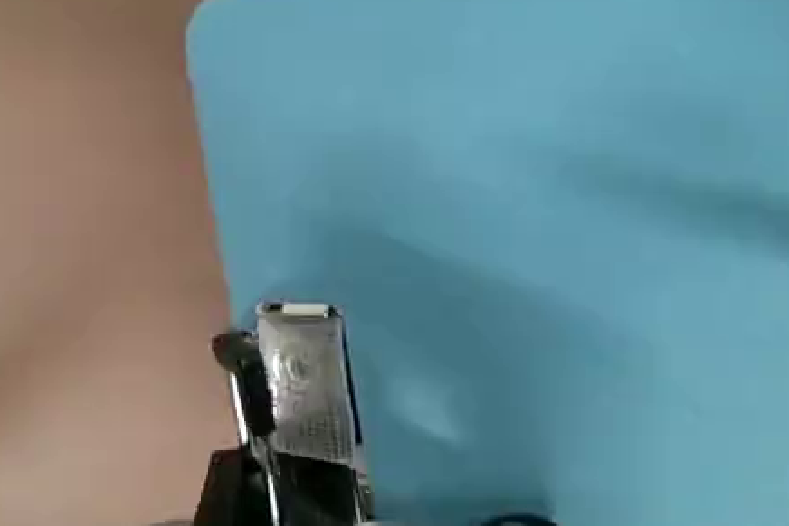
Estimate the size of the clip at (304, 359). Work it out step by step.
Real size: about 2.8 cm
Opposite edges: (298, 304), (316, 460)
Size in the image = sqrt((316 - 298)^2 + (460 - 304)^2) = 157 px
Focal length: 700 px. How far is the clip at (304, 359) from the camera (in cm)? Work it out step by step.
Distance = focal length * real size / size in the image = 700 * 2.8 / 157 = 12.5 cm
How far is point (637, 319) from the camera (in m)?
0.118
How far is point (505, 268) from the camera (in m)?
0.123
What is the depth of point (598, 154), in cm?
12.0
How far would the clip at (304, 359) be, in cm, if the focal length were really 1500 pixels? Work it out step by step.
Distance = focal length * real size / size in the image = 1500 * 2.8 / 157 = 26.8 cm
